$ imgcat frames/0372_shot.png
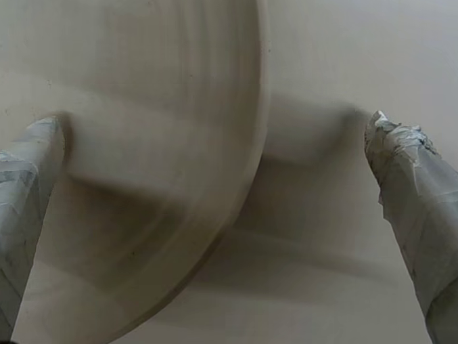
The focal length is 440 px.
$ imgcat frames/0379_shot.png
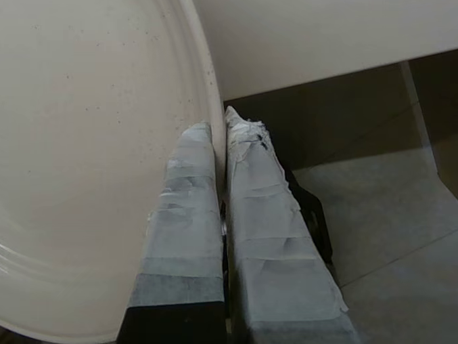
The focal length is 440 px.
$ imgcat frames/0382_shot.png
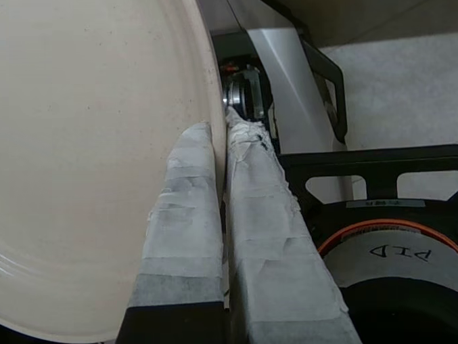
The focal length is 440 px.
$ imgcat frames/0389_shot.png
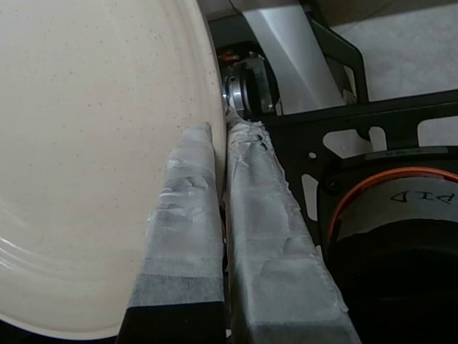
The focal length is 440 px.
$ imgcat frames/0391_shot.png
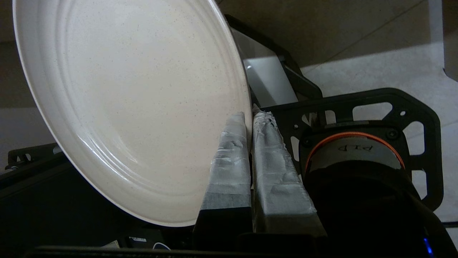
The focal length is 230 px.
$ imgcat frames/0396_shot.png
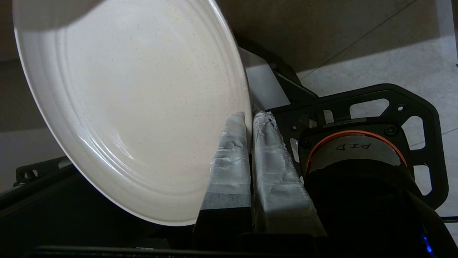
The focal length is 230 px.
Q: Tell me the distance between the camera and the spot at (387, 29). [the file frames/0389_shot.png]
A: 83.6 cm
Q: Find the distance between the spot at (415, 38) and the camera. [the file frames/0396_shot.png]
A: 62.3 cm
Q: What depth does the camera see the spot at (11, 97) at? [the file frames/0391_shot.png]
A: 83.8 cm
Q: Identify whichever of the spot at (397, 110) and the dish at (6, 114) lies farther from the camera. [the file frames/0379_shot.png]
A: the spot at (397, 110)
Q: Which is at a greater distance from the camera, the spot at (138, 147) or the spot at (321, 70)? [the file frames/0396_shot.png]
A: the spot at (321, 70)
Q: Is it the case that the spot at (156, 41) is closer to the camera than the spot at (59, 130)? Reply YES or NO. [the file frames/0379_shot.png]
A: YES
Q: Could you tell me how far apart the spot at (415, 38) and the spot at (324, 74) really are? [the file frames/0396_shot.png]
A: 24.5 cm
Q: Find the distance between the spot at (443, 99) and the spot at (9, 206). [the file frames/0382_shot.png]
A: 98.5 cm
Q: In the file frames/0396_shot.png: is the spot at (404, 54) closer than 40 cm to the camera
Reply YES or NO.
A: NO
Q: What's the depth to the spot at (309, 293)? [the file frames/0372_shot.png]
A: 17.4 cm
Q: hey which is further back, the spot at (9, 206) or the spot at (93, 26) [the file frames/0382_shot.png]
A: the spot at (9, 206)
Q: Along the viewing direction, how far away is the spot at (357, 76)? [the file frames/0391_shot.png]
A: 74.1 cm
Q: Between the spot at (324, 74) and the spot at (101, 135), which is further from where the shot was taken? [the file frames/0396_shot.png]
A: the spot at (324, 74)
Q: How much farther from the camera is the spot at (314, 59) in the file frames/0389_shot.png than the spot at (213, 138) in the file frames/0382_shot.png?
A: 53.5 cm
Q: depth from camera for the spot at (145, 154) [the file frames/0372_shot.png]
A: 14.5 cm
